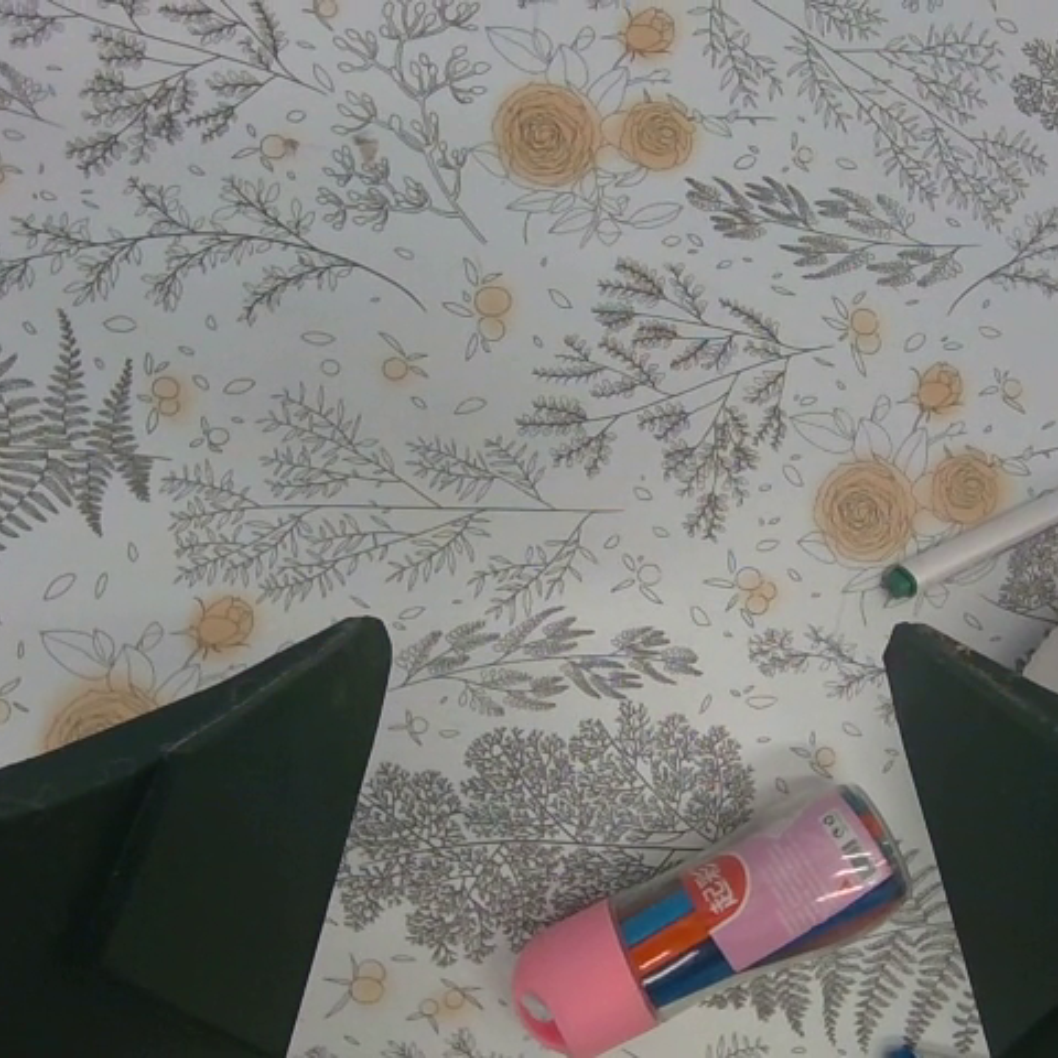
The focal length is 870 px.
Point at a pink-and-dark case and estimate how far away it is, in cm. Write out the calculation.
Pixel: (717, 915)
Edges: (520, 1015), (887, 832)
Span in the image = √((887 − 520)² + (1015 − 832)²) = 410 px
Actual span ≈ 13.3 cm
Depth = focal length × actual span / span in the image = 870 × 13.3 / 410 = 28.2 cm
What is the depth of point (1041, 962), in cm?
9.4
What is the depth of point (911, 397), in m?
0.329
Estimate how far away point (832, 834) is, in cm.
27.9
